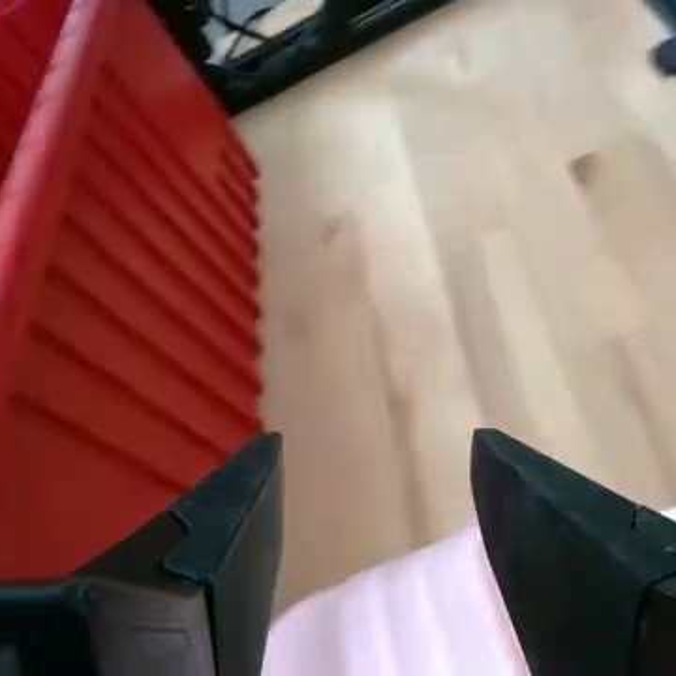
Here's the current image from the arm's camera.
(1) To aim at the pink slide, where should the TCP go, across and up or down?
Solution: Just 2.5 cm to the right and 12.1 cm down.
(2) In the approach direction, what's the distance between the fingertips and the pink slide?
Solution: 8.3 cm in the pointing direction.
